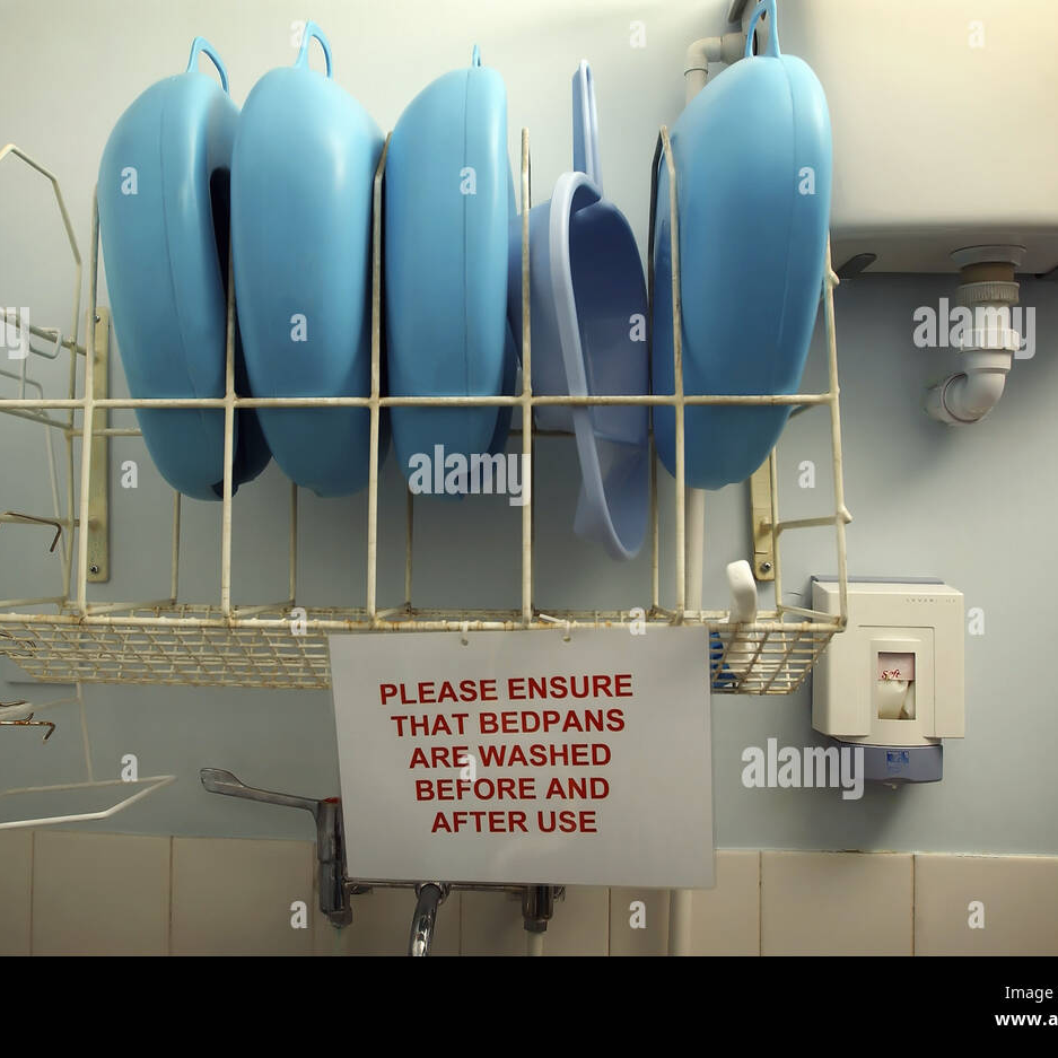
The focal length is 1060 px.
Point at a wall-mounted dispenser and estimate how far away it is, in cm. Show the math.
Position in the image: (893, 674)
Edges: (886, 579), (900, 781)
Apparent span = √((900 - 886)² + (781 - 579)²) = 202 px
True span ≈ 19.0 cm
Distance = focal length · true span / apparent span = 1060 · 19.0 / 202 = 99.7 cm
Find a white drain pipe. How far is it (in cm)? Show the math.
Position in the image: (698, 499)
Edges: (675, 954), (713, 37)
Apparent span = √((713 - 675)² + (954 - 37)²) = 918 px
True span ≈ 89.0 cm
Distance = focal length · true span / apparent span = 1060 · 89.0 / 918 = 102.8 cm
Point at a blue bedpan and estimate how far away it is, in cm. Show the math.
Position in the image: (591, 334)
Edges: (577, 71), (612, 554)
Apparent span = √((612 - 577)² + (554 - 71)²) = 484 px
True span ≈ 40.3 cm
Distance = focal length · true span / apparent span = 1060 · 40.3 / 484 = 88.3 cm
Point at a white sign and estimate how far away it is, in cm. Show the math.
Position in the image: (526, 758)
Edges: (338, 745), (708, 767)
Apparent span = √((708 - 338)² + (767 - 745)²) = 371 px
True span ≈ 27.1 cm
Distance = focal length · true span / apparent span = 1060 · 27.1 / 371 = 77.4 cm
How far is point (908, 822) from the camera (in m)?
1.063
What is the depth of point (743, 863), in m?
1.067
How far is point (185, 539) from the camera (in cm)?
110.9
